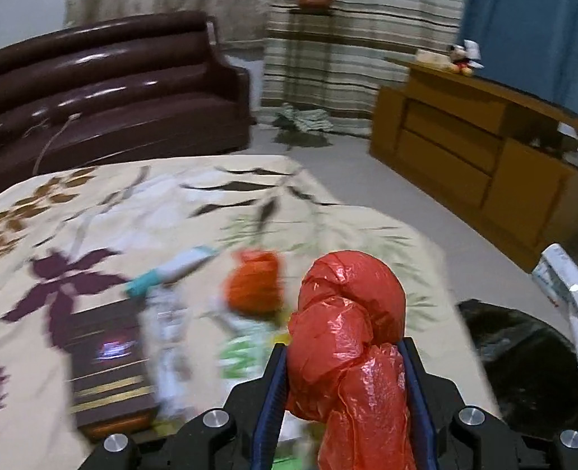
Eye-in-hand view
Question: Of the crumpled red plastic bag near [357, 384] and pixel [338, 4], is the latter farther from the camera? (yes/no)
Answer: yes

Question: How far back from the lens is the brown leather sofa near [102, 87]?
Answer: 73.3 inches

Question: Quick one: the floral tablecloth near [57, 255] or the dark brown box near [110, 373], which is farther out from the camera?
Answer: the floral tablecloth

Question: The dark brown box near [110, 373] is how far from the crumpled red plastic bag near [357, 384]?
Answer: 5.8 inches

Question: Where along the depth axis is the small orange bag near [253, 277], counting from the camera?
Answer: 8.6 inches

